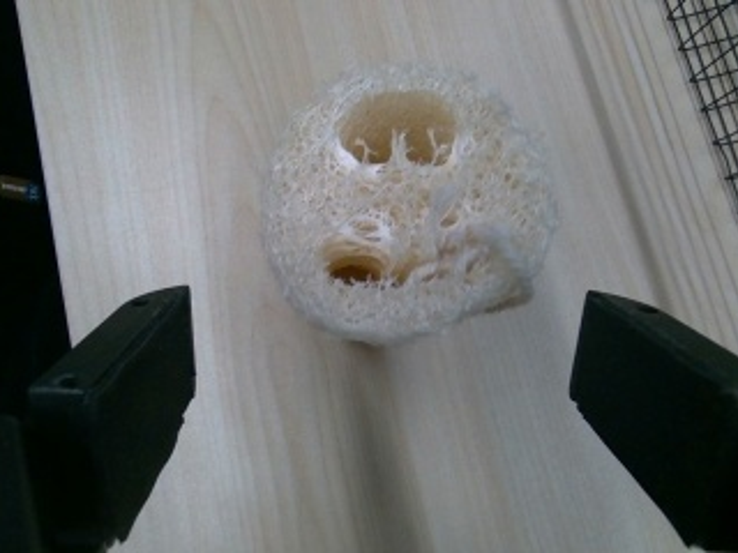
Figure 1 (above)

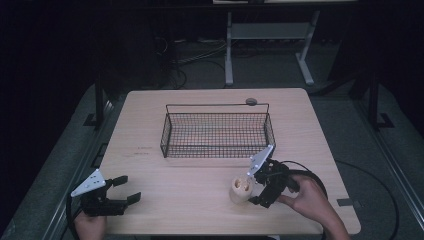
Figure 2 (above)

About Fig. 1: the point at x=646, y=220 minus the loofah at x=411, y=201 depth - 8.7 centimeters.
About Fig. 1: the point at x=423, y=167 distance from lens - 10.4 centimeters.
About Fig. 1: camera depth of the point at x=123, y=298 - 17.4 centimeters.
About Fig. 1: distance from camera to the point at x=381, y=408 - 17.3 centimeters.
